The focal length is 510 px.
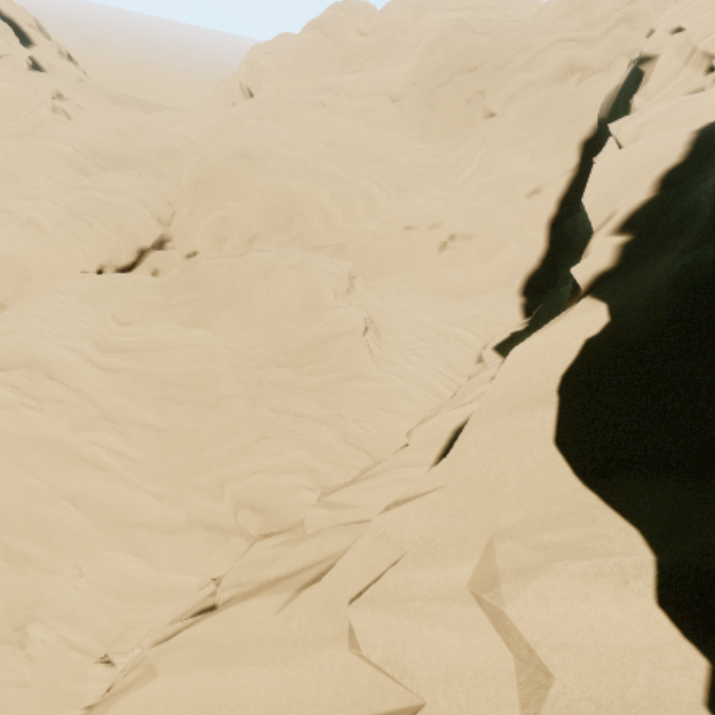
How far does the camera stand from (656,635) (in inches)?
139

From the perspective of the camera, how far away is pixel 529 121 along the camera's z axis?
82.5 ft

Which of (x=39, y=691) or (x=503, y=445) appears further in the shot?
(x=39, y=691)

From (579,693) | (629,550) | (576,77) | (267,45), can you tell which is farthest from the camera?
(267,45)

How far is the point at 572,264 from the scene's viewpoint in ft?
74.8

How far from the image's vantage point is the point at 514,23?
28.4m

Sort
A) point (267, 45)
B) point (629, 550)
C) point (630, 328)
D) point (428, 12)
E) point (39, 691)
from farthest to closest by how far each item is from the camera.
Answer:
point (267, 45) → point (428, 12) → point (39, 691) → point (630, 328) → point (629, 550)

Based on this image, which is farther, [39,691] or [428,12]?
[428,12]

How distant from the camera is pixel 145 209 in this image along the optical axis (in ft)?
87.6

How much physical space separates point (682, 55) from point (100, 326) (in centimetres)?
2232

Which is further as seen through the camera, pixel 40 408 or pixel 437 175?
pixel 437 175

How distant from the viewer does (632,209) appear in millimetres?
6570

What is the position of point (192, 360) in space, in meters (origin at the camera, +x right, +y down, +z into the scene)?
(-6.66, 0.08, 20.04)

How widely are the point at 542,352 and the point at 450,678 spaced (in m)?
2.99

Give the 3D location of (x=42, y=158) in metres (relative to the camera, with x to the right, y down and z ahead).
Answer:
(-19.17, -12.15, 28.95)

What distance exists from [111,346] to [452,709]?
807 inches

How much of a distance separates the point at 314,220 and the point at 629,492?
24075mm

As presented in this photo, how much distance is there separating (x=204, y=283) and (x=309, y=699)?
19177 millimetres

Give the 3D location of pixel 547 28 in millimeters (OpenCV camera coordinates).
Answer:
(9767, -17234, 26786)

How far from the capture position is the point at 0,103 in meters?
32.3

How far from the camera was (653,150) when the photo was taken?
23.6 feet

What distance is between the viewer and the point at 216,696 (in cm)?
522

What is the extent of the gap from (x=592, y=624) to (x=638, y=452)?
1.50 meters
